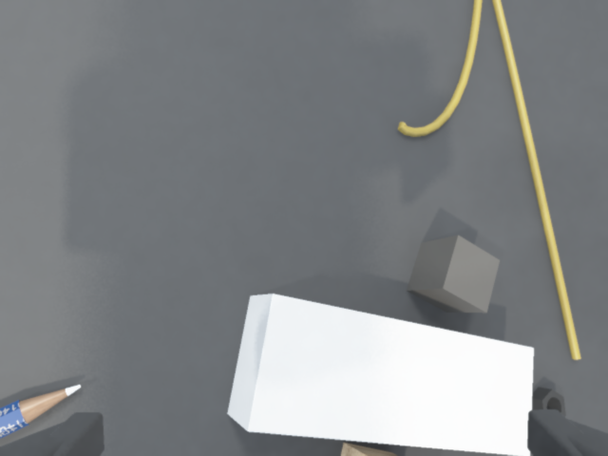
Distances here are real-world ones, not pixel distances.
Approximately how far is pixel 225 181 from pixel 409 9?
0.180 metres

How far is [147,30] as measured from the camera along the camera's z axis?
0.224 meters

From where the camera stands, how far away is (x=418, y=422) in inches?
8.24

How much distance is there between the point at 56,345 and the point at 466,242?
0.670 ft

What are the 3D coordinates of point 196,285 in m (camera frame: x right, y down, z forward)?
(-0.051, 0.027, 0.213)

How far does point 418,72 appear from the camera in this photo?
11.48 inches

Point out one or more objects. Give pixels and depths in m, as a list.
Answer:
- cube (453, 275): 0.235 m
- nut (547, 397): 0.276 m
- block (378, 380): 0.204 m

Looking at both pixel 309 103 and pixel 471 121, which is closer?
pixel 309 103

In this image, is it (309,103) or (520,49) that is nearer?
(309,103)

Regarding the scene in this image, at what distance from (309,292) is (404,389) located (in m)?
0.066

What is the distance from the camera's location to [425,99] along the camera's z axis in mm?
290

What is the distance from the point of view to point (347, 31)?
0.274 m

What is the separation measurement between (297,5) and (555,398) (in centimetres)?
28.9

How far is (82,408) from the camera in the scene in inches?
7.31

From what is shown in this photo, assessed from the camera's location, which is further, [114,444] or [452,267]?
[452,267]

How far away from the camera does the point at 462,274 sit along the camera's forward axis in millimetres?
238

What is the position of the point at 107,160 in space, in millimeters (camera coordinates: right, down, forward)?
(-91, -31, 206)

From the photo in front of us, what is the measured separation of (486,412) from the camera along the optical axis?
22.6 cm
